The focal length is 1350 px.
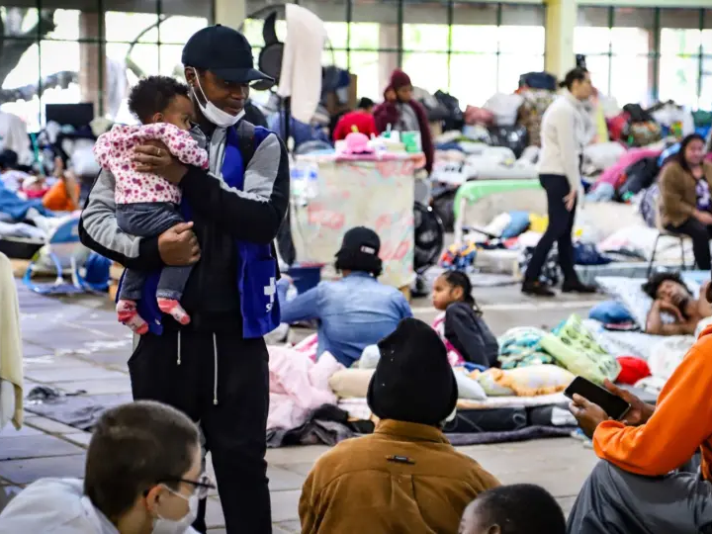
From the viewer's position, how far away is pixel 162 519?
2.37 m

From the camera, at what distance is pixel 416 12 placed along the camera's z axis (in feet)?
87.6

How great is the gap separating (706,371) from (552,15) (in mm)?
23418

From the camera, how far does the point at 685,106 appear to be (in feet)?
81.7

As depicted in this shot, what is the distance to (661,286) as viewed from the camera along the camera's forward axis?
8.63m

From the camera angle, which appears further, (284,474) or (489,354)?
(489,354)

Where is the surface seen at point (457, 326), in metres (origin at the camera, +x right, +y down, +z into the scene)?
(0.53, 0.31, 6.96)

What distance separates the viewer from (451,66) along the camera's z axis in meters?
27.2

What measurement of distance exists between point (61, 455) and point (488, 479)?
10.2ft

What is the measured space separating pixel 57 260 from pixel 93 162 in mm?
4699

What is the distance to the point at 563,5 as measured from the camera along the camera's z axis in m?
25.6

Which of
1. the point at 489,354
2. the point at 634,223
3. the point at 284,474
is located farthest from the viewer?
the point at 634,223

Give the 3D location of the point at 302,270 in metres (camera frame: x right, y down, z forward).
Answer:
(-0.38, 0.02, 9.56)

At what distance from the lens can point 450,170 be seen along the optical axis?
17120mm

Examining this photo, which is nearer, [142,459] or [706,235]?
[142,459]

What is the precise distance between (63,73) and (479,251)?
45.9 feet

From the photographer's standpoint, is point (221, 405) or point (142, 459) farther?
point (221, 405)

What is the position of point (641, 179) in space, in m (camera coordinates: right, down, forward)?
(3.61, -1.11, 16.96)

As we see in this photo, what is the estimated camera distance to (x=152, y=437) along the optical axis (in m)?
2.31

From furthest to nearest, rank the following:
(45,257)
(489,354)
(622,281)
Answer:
1. (45,257)
2. (622,281)
3. (489,354)

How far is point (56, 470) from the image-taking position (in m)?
5.62

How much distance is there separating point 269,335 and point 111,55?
57.5ft

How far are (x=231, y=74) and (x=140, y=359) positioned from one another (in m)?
0.77
